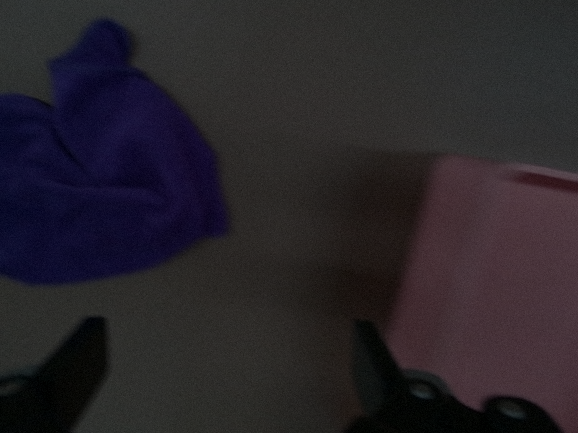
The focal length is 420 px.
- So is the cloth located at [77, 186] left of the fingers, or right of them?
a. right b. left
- b
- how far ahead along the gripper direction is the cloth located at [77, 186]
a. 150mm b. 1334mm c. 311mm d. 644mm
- a
